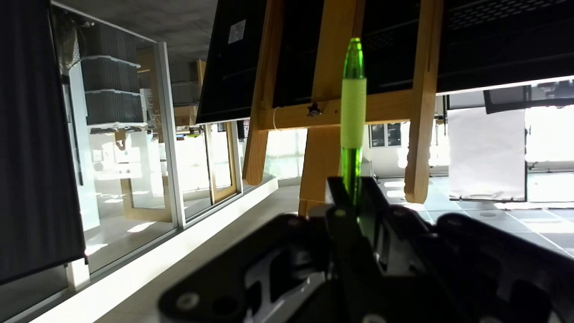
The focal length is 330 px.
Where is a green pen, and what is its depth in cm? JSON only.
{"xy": [353, 92], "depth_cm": 15.8}
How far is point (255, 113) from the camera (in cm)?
97.2
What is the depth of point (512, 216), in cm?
435.5
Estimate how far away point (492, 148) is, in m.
2.975
